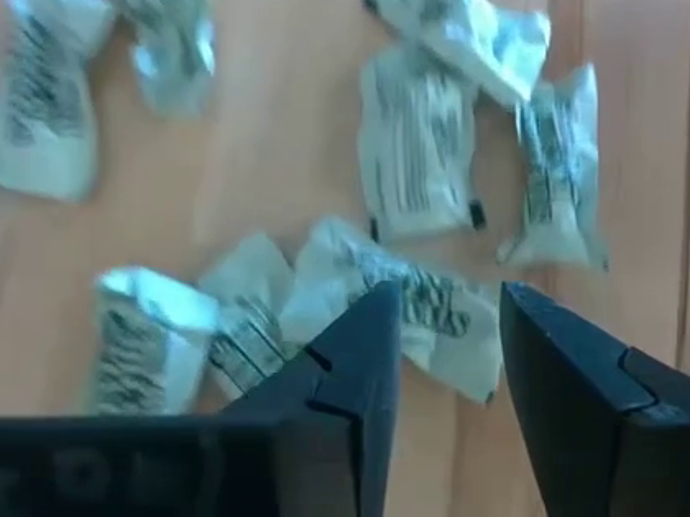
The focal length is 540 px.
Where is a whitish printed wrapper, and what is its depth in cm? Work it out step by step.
Pixel: (156, 314)
Edge pixels: (102, 339), (208, 349)
Apparent span = sqrt((208 - 102)^2 + (349 - 339)^2) = 106 px
Physical span ≈ 2.3 cm
Distance = focal length * physical span / apparent span = 540 * 2.3 / 106 = 11.7 cm
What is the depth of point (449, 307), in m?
0.133
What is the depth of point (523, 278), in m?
0.141
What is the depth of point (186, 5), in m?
0.138
